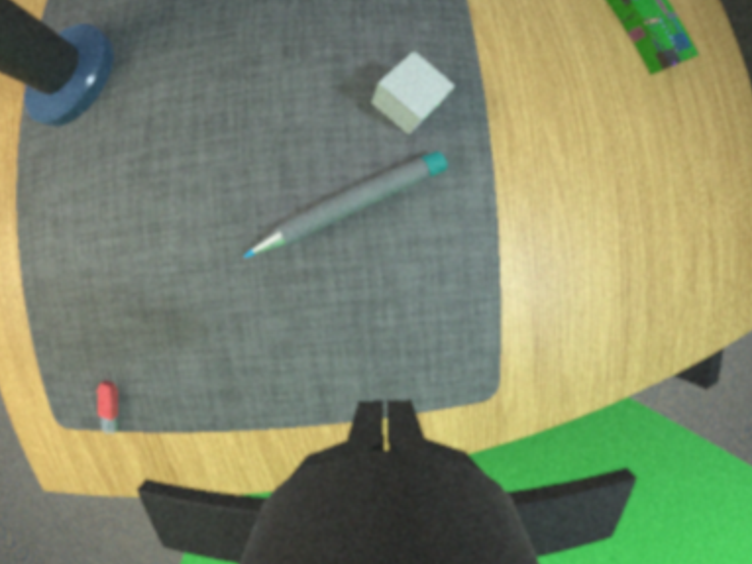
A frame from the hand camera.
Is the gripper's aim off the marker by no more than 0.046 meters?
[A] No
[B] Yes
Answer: A
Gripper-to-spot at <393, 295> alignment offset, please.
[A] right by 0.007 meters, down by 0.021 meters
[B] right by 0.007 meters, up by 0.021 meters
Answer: B
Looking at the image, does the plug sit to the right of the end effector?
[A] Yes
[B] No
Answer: B
